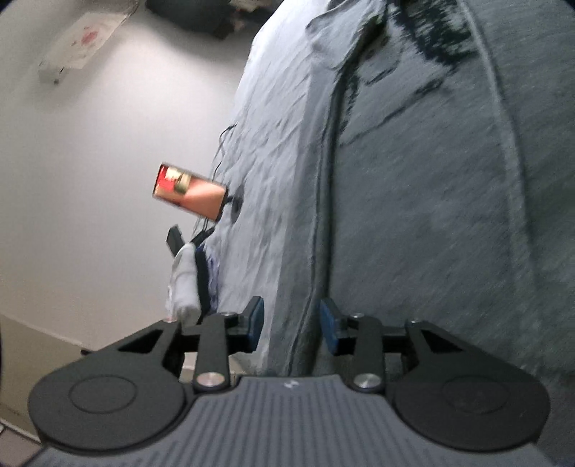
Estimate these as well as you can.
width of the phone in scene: 6.7 centimetres
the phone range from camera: 46.5 centimetres
